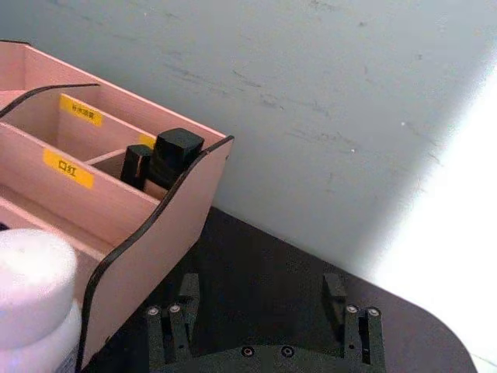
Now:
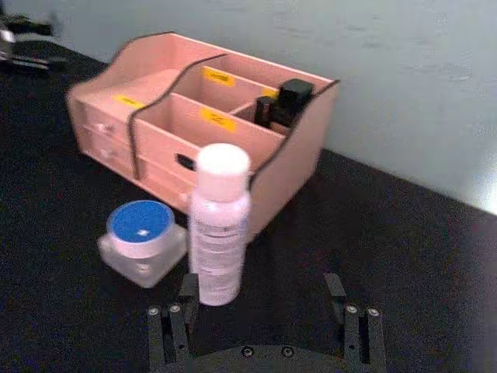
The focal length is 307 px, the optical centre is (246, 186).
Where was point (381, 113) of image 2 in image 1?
[275, 175]
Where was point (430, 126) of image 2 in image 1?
[322, 194]
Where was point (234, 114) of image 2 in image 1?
[94, 164]
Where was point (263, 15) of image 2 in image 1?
[153, 50]
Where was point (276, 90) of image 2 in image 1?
[156, 140]
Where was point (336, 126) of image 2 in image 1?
[228, 184]
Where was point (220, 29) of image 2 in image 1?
[99, 55]
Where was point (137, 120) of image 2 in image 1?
out of view
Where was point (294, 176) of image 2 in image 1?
[173, 248]
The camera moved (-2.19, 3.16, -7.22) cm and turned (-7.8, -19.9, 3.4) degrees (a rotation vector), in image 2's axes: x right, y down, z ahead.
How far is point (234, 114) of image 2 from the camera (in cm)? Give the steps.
Same point in image 1: (94, 164)
Lens distortion: small
With the camera's turn undone = (94, 164) rotated by (7.8, 19.9, -3.4) degrees = (208, 131)
Disparity in x = 208 - 234 = -26 px
Pixels from centre = 208 - 246 = -38 px
Depth = (focal length * move right - pixels from centre * move ahead) / disparity = (307 * (-2.19) - (-38) * (-7.22)) / (-26) = (-672.33 - 274.36) / (-26) = -946.69 / (-26) = 36.4 cm
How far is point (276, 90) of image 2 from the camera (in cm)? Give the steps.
Same point in image 1: (156, 140)
Lens distortion: small
With the camera's turn undone = (156, 140) rotated by (7.8, 19.9, -3.4) degrees = (260, 101)
Disparity in x = 260 - 276 = -16 px
Pixels from centre = 260 - 246 = 14 px
Depth = (focal length * move right - pixels from centre * move ahead) / disparity = (307 * (-2.19) - 14 * (-7.22)) / (-16) = (-672.33 - (-101.08)) / (-16) = -571.25 / (-16) = 35.7 cm
